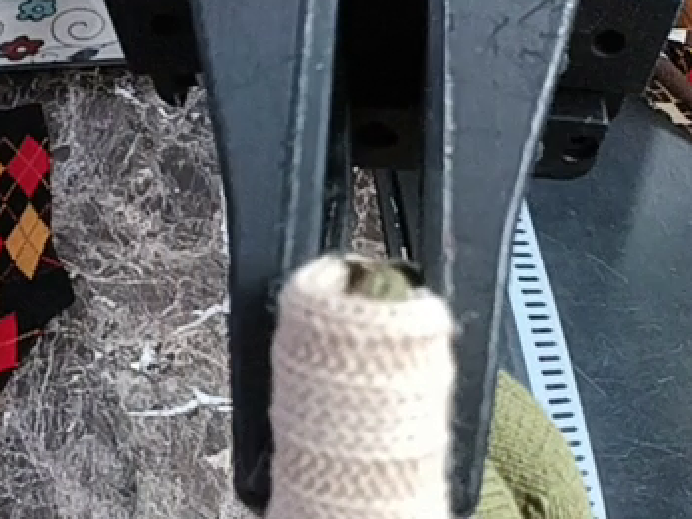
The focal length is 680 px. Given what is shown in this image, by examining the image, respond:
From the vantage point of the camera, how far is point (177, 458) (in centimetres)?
38.4

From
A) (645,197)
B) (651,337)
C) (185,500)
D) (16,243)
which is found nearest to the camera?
(185,500)

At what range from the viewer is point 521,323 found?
0.486 meters

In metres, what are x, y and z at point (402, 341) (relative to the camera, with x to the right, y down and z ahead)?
(0.005, 0.007, 0.062)

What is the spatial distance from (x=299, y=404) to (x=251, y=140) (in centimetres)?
3.1

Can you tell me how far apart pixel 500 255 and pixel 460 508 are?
0.028 meters

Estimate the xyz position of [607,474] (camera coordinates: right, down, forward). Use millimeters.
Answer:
(182, 150, 437)

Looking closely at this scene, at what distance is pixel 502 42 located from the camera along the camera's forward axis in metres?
0.077

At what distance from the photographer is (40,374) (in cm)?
38.9

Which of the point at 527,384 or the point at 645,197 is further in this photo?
the point at 645,197

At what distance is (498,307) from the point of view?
0.074 m

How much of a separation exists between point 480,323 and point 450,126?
2.2 cm

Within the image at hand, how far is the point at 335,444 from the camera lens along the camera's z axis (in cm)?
6.3

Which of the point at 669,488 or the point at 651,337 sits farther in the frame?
the point at 651,337

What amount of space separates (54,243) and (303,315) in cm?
42.1

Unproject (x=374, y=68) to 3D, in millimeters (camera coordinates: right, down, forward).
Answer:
(5, -33, 116)

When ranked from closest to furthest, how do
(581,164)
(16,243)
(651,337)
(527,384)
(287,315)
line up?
(287,315)
(581,164)
(16,243)
(527,384)
(651,337)

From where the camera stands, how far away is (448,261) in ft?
0.242

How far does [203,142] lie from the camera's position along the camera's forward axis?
1.671 feet

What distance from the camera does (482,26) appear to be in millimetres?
78

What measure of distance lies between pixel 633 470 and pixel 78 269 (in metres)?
0.409

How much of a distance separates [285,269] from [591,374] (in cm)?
45.1

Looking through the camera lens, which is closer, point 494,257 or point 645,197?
point 494,257
